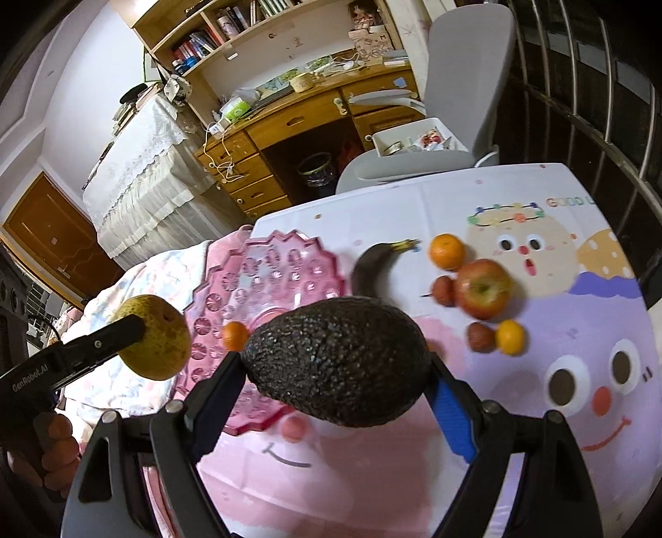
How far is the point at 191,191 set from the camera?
1224 millimetres

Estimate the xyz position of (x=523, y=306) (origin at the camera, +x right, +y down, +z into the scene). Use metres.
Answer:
(0.221, 0.024, 0.231)

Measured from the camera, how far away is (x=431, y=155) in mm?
400

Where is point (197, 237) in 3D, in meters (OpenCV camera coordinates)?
(-0.914, -0.322, 1.525)

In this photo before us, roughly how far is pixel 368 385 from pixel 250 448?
0.29 meters

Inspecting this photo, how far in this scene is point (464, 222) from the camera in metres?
0.32

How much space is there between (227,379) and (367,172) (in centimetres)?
42.9

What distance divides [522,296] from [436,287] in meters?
0.11

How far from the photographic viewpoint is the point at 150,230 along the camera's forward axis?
1.42 meters

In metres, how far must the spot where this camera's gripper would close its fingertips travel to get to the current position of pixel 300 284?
0.23

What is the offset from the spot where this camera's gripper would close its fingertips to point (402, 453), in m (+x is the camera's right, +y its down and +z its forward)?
(0.070, 0.134, 0.079)

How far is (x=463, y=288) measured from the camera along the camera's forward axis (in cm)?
22.8

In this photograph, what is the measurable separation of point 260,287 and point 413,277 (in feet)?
0.75

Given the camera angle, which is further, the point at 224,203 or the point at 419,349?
the point at 224,203

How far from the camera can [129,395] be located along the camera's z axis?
58.0 centimetres

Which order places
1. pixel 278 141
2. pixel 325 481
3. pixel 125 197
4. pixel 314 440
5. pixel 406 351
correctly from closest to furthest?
pixel 406 351 → pixel 325 481 → pixel 314 440 → pixel 278 141 → pixel 125 197

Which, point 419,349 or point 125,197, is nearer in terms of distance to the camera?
point 419,349

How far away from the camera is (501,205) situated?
1.013ft

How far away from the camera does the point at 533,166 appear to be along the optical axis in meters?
0.32

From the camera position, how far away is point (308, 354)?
88 millimetres

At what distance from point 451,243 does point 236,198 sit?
1.40 meters

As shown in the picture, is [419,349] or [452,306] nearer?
[419,349]

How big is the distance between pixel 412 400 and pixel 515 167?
46.5 centimetres

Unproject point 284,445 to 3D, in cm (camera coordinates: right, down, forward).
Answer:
(-5.7, 19.4, 25.8)

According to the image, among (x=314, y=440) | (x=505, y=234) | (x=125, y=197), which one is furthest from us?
(x=125, y=197)

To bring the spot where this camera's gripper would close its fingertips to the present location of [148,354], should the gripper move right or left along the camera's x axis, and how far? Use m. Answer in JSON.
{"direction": "left", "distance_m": 0.133}

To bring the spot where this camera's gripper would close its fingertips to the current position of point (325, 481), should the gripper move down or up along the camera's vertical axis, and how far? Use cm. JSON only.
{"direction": "down", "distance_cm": 18.0}
